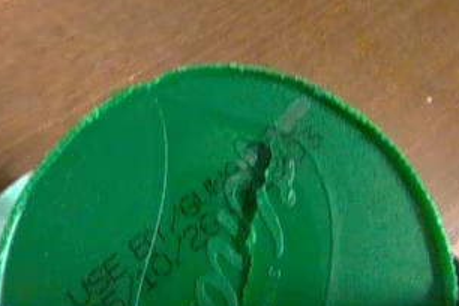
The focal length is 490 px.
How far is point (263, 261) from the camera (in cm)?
6.5
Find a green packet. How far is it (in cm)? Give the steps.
Location: (224, 231)
Edges: (12, 213), (435, 211)
Apparent span = sqrt((435 - 12)^2 + (213 - 211)^2) = 423 px
True span ≈ 5.9 cm
Distance = focal length * true span / apparent span = 490 * 5.9 / 423 = 6.8 cm
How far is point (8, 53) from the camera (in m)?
0.256
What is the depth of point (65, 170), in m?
0.068
